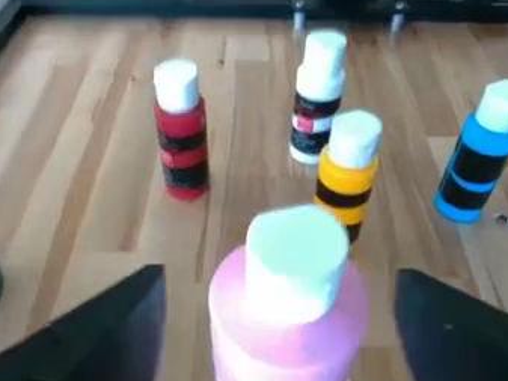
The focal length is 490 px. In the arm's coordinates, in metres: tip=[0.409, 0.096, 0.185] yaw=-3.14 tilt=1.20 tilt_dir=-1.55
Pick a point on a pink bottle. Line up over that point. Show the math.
Pink bottle: pixel (287, 292)
Where the gripper would land: (284, 351)
Gap right in the picture ≈ 0.000 m
Gap up in the picture ≈ 0.006 m
Picture right, in the arm's axes = (cos(yaw), sin(yaw)) = (cos(-3.14), sin(-3.14)) = (-1.000, -0.002)
Picture up, in the arm's axes = (-sin(yaw), cos(yaw)) = (0.002, -1.000)
Move = gap right × picture right + gap up × picture up = 0.000 × (-1.000, -0.002) + 0.006 × (0.002, -1.000) = (0.000, -0.006) m
Goal = tip + move = (0.409, 0.096) + (0.000, -0.006) = (0.409, 0.090) m
Distance to move = √(0.000² + (-0.006)²) = 0.006 m
Already lined up (within 0.02 m)? 0.006 < 0.02, so yes
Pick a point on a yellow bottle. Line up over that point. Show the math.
Yellow bottle: pixel (350, 154)
Where the gripper would land: (284, 351)
Gap right in the picture ≈ 0.045 m
Gap up in the picture ≈ 0.151 m
Picture right, in the arm's axes = (cos(yaw), sin(yaw)) = (cos(-3.14), sin(-3.14)) = (-1.000, -0.002)
Picture up, in the arm's axes = (-sin(yaw), cos(yaw)) = (0.002, -1.000)
Move = gap right × picture right + gap up × picture up = 0.045 × (-1.000, -0.002) + 0.151 × (0.002, -1.000) = (-0.045, -0.151) m
Goal = tip + move = (0.409, 0.096) + (-0.045, -0.151) = (0.364, -0.055) m
Distance to move = √((-0.045)² + (-0.151)²) = 0.158 m
Already lined up (within 0.02 m)? 0.158 ≥ 0.02, so no
